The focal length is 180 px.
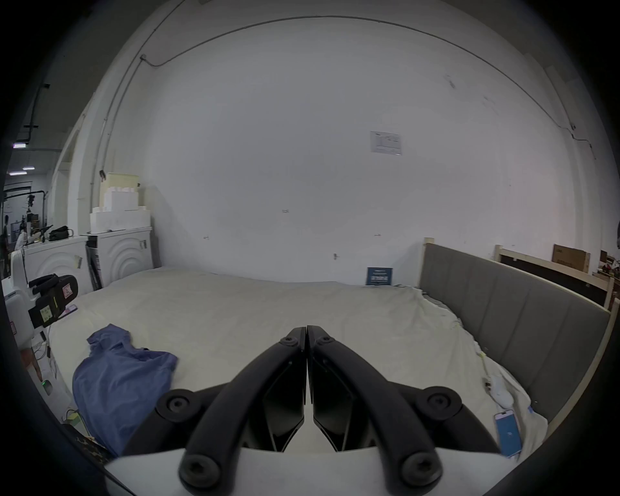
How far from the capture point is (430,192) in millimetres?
1067

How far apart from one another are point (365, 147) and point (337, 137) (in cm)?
20.0

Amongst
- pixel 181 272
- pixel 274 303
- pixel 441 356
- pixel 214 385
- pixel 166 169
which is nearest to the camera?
pixel 214 385

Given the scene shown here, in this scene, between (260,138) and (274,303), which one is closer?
(274,303)

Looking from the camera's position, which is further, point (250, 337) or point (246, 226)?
point (246, 226)

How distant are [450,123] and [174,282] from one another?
2318 mm

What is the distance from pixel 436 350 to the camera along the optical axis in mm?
455

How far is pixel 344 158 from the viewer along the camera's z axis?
3.604 ft

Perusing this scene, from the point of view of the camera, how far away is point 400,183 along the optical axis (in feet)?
3.562

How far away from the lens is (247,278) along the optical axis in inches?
50.74

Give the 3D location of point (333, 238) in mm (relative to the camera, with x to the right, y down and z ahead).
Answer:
(152, -68, 1187)

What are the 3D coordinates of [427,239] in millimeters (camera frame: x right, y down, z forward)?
(761, -59, 1039)

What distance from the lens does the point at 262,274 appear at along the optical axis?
127.1 cm

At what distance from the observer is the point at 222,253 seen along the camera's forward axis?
1284 millimetres

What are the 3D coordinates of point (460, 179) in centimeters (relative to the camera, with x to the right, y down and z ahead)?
(113.0, -52.4, 101.4)

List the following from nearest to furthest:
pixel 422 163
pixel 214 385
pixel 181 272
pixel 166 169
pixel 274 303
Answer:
pixel 214 385 → pixel 274 303 → pixel 422 163 → pixel 181 272 → pixel 166 169

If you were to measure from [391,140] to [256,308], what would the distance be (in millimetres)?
1320

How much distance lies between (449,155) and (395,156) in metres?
0.474

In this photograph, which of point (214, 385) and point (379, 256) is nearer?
point (214, 385)

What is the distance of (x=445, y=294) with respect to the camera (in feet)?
2.391

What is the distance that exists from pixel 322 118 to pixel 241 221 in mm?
930

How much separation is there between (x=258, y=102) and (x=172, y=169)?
0.942m

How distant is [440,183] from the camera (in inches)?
41.15
